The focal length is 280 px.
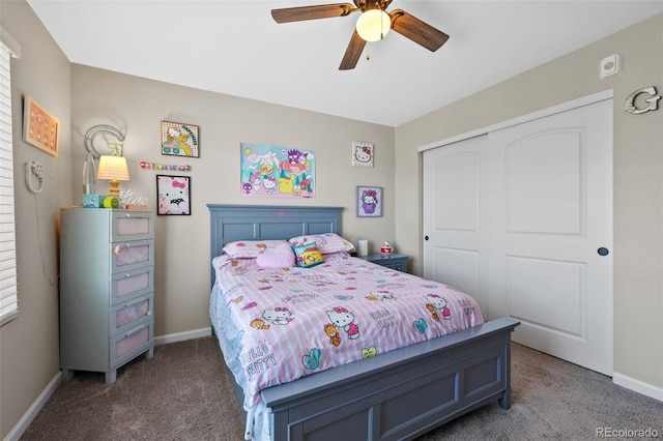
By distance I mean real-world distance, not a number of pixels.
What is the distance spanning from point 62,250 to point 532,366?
360 centimetres

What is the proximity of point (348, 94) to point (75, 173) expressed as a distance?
2.57 m

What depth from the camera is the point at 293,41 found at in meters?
2.06

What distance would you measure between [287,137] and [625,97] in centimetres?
284

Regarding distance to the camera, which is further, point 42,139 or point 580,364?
point 580,364

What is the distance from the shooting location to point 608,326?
2055mm

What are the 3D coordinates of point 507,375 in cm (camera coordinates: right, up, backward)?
(107, -94, -170)

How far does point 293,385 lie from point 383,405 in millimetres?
480

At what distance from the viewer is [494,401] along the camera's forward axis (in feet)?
5.65

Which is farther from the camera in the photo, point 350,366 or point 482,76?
point 482,76

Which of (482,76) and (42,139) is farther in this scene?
(482,76)

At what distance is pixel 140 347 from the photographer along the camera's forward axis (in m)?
2.21

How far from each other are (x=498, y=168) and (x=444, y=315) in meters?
1.84

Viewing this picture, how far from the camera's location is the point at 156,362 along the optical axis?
7.43 ft

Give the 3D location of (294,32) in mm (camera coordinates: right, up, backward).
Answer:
(-259, 1322, -1964)

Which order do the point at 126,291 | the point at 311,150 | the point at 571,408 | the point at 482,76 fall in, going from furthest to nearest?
the point at 311,150 > the point at 482,76 > the point at 126,291 > the point at 571,408

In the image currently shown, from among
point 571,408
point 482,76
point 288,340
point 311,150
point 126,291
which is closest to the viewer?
point 288,340

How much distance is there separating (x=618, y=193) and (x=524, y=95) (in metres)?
1.10

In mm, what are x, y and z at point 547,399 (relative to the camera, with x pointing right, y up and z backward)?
(1398, -1156, -1808)

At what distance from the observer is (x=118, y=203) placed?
82.4 inches

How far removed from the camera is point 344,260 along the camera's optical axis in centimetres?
289

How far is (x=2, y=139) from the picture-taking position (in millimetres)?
1406

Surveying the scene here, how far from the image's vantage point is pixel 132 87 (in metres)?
2.54
